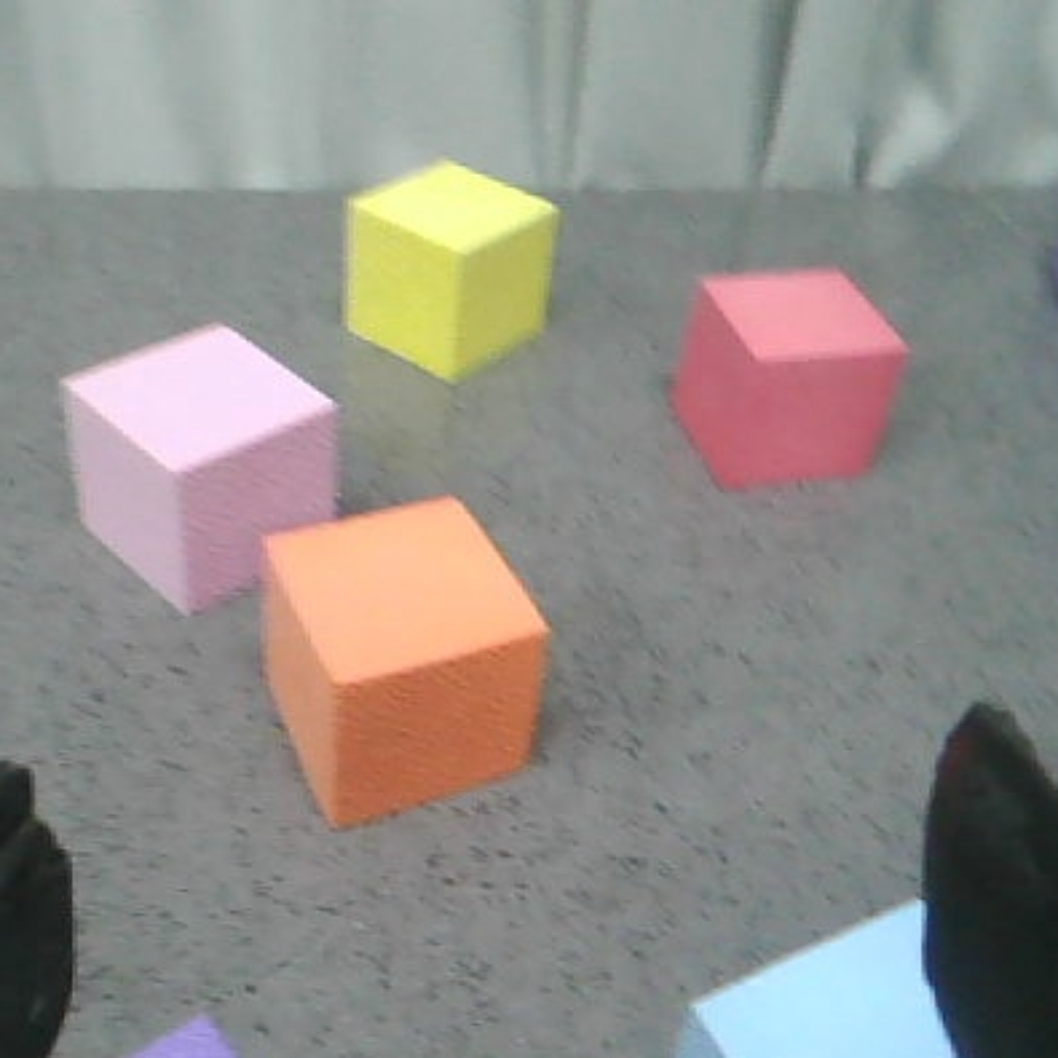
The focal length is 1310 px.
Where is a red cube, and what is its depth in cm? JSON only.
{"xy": [794, 362], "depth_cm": 46.2}
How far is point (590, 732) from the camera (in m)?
0.40
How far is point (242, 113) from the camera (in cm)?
63.8
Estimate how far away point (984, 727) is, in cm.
9.9
